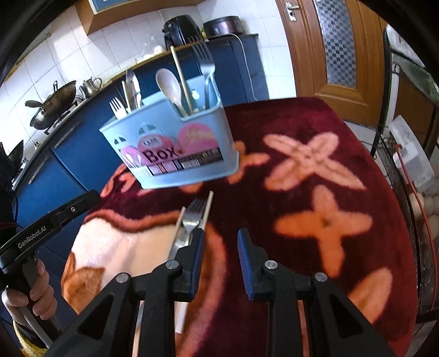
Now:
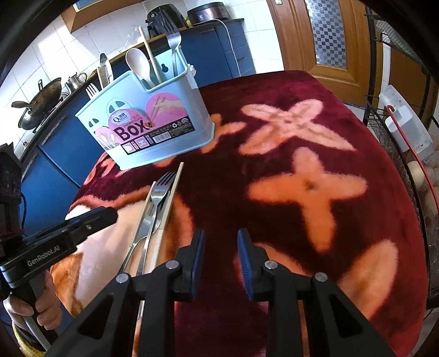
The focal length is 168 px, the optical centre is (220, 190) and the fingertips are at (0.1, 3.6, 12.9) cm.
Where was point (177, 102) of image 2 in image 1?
[209, 133]
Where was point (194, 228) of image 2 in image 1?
[227, 257]
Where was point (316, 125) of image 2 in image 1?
[332, 161]
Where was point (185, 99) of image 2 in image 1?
[217, 131]
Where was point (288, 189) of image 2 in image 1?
[308, 226]
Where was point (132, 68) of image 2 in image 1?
[163, 90]
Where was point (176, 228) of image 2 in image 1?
[209, 256]
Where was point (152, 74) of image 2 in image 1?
[183, 100]
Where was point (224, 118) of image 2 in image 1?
[248, 147]
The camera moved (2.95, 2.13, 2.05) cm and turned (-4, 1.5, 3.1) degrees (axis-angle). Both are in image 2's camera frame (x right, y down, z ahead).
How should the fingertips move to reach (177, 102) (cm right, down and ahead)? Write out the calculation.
In image 1: (209, 133)
Lens distortion: too large to triangulate
Depth ≈ 17.8 cm
Right of the camera ≈ -5.2 cm
Down from the camera ≈ -10.6 cm
Offset = (right, down, depth) - fingertips = (-5.2, -10.6, 17.8) - (0.1, 3.6, 12.9) = (-5.3, -14.2, 4.9) cm
Would the fingertips close on that exact spot? no
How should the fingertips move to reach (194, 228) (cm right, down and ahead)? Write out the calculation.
In image 1: (227, 257)
Lens distortion: small
With the camera's turn undone = (227, 257) rotated by (4, -1.5, -3.1) degrees = (226, 243)
Shift in x = 226 - 194 = 32 px
Pixels from centre = 226 - 220 = 6 px
Depth = (focal length × move right - pixels from centre × move ahead) / shift = (168 × 2.95 - 6 × 2.05) / 32 = (495.6 - 12.3) / 32 = 483.3 / 32 = 15.1 cm
Right of the camera = (x - centre x) × depth / focal length = (194 - 220) × 15.1 / 168 = -2.3 cm
Down from the camera = (y - centre y) × depth / focal length = (228 - 190) × 15.1 / 168 = 3.4 cm
Offset = (right, down, depth) - fingertips = (-2.3, 3.4, 15.1) - (0.1, 3.6, 12.9) = (-2.4, -0.2, 2.2) cm
Would the fingertips close on that exact spot? no
